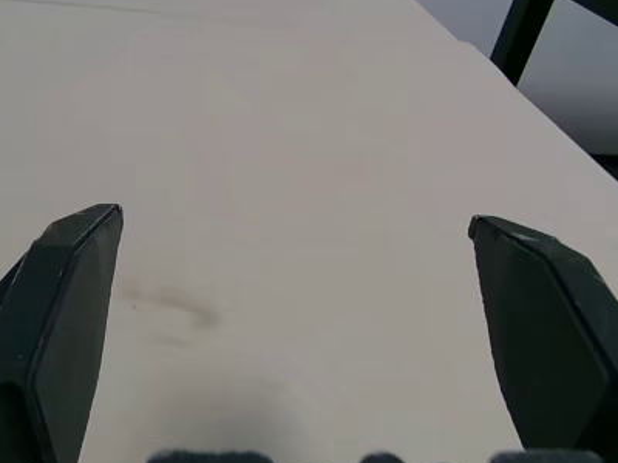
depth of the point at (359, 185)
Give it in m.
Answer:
0.262 metres.
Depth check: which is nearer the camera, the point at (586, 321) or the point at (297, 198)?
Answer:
The point at (586, 321).
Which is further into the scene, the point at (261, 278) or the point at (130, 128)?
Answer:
The point at (130, 128).
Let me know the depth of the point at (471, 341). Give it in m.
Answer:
0.203 metres.
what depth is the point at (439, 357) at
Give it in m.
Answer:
0.194 metres.
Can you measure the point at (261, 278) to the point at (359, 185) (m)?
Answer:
0.077 metres.
